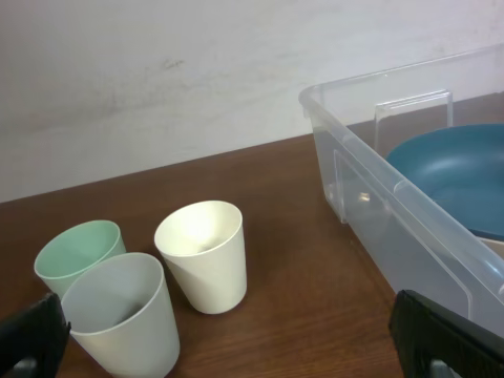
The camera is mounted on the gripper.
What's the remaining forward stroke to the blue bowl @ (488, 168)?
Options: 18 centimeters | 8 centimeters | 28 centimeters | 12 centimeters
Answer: 28 centimeters
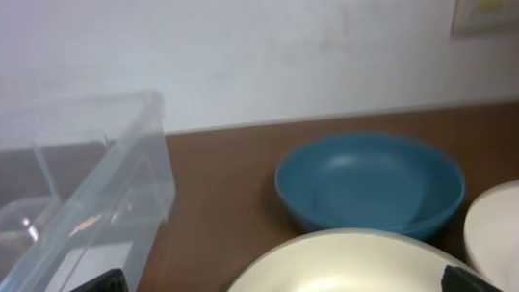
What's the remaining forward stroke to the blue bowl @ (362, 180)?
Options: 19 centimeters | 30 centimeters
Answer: 30 centimeters
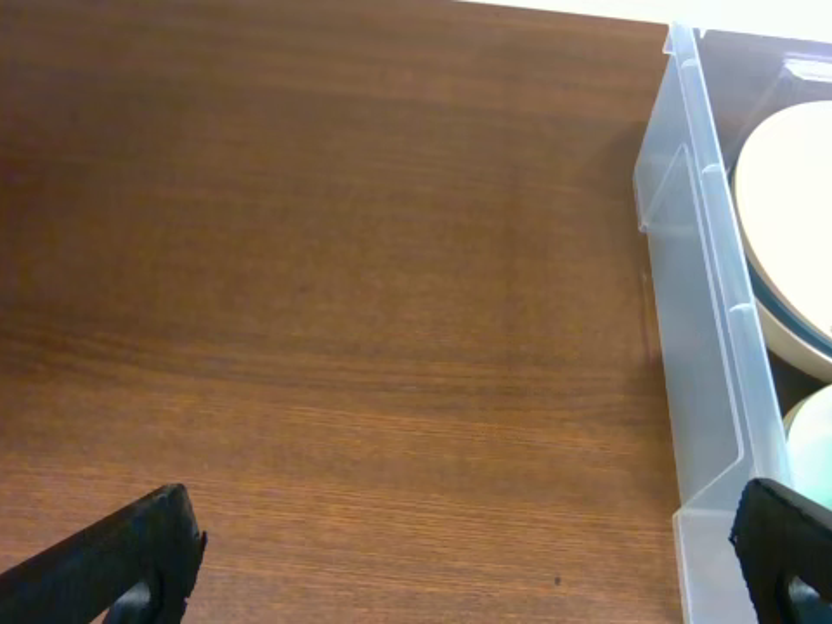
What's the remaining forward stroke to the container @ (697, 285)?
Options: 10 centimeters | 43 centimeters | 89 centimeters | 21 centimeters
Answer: 21 centimeters
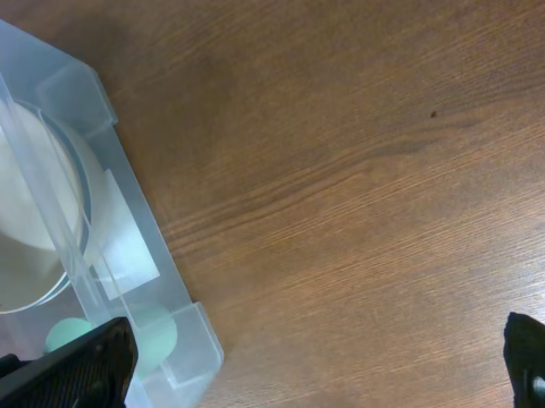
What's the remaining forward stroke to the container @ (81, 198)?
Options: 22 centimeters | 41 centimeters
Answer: 22 centimeters
